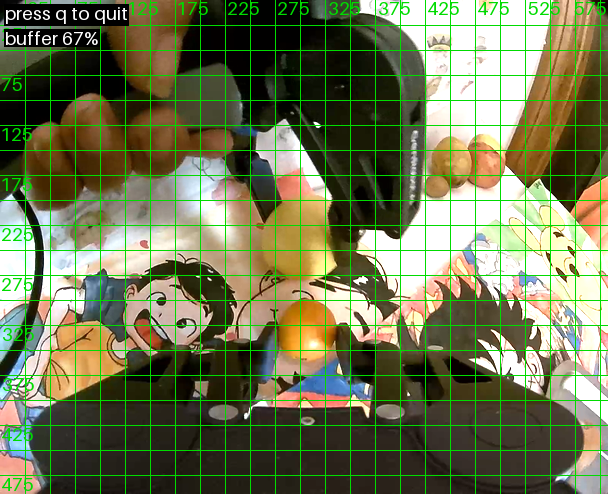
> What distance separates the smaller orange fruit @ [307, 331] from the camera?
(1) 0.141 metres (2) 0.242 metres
1
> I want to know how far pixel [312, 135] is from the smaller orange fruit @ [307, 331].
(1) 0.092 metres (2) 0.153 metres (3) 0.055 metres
1
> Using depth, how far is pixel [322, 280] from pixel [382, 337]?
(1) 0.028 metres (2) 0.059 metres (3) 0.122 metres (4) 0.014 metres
2
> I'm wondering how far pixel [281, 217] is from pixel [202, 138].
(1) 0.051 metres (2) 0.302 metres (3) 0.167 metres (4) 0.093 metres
4
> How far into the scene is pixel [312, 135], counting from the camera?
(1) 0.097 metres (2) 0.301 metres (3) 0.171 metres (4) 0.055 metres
1
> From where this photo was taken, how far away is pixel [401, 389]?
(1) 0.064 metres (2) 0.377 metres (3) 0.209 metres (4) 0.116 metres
1
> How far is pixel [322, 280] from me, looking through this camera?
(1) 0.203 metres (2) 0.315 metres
1
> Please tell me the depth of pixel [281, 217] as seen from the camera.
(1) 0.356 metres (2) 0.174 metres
2
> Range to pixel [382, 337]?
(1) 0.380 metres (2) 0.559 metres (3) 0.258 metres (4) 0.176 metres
4
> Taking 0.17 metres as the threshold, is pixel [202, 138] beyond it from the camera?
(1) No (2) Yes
1
